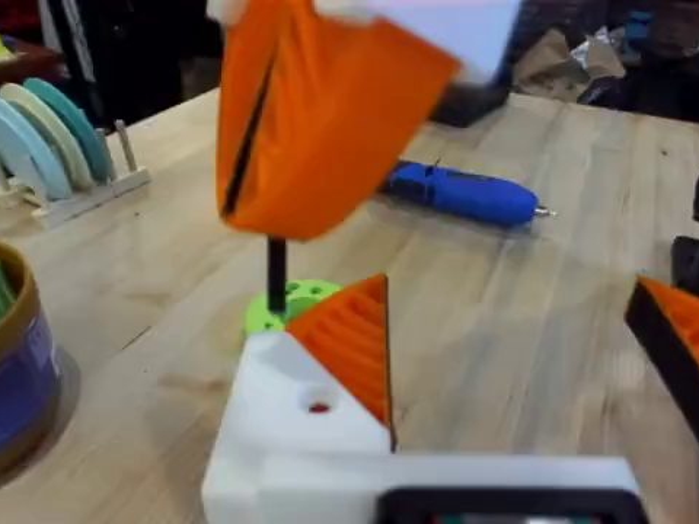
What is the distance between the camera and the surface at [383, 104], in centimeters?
about 9.2cm
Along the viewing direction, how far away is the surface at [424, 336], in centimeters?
about 41.4cm
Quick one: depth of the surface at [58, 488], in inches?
about 12.4in
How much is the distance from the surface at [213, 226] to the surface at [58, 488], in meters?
about 0.287m
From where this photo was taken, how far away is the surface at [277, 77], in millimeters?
about 107mm
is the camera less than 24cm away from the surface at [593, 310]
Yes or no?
no
